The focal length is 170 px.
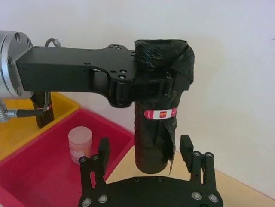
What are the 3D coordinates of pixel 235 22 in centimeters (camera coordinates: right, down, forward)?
(13.3, -11.0, 22.8)

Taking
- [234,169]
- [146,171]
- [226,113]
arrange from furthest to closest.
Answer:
[234,169]
[226,113]
[146,171]

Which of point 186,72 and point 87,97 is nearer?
point 186,72

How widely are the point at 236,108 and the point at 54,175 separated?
0.38m

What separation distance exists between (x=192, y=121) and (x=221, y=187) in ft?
0.51

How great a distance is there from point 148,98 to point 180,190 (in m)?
0.07

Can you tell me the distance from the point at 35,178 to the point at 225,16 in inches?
17.71

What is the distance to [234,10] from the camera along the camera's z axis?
222mm

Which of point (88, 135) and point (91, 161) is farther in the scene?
point (88, 135)

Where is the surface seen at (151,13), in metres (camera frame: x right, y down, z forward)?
(0.022, -0.147, 0.273)

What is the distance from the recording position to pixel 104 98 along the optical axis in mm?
420

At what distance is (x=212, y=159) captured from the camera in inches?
5.62

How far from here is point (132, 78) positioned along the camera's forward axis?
123mm

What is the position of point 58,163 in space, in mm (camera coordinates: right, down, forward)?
(-181, 138, 383)

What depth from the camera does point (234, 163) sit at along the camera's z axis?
0.34 meters

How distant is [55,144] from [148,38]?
1.047 feet

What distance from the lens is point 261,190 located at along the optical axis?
0.33m

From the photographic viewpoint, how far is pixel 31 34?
16.88 inches

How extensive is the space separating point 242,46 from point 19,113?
291 mm

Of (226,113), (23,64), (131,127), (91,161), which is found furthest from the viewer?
(131,127)

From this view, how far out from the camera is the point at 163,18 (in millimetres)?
269

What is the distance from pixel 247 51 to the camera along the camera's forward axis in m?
0.24
